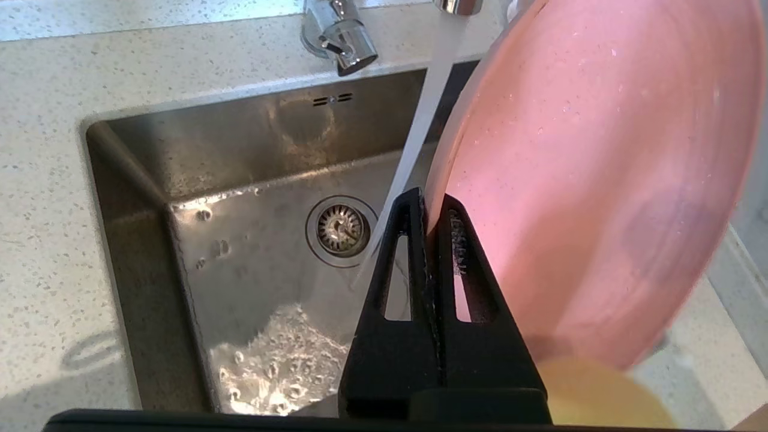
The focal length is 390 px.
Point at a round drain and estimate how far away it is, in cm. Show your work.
Location: (339, 215)
Edges: (326, 263), (349, 196)
Apparent size = √((349 - 326)² + (263 - 196)²) = 71 px
Real size ≈ 11.6 cm
Distance from the camera = focal length · real size / apparent size = 390 · 11.6 / 71 = 63.7 cm
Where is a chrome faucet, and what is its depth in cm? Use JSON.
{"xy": [334, 33], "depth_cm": 38.2}
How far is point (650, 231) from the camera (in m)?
0.205
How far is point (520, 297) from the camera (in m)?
0.185
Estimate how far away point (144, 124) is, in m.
0.402
